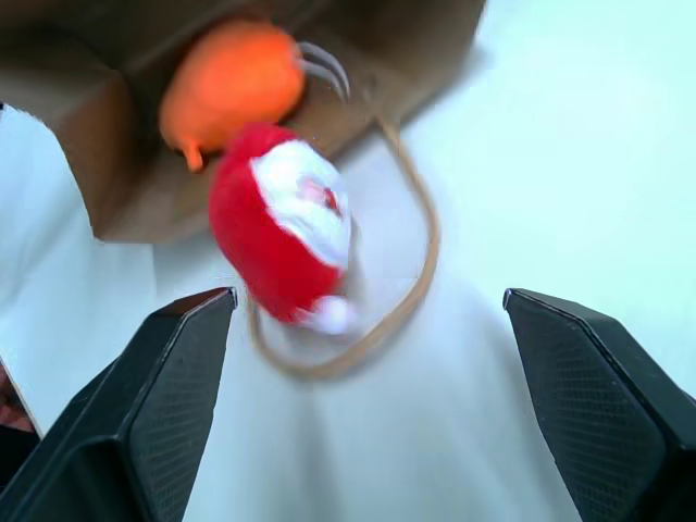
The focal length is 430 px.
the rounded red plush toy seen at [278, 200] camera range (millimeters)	136
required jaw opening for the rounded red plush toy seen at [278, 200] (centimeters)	5
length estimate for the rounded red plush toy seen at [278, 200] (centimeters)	7
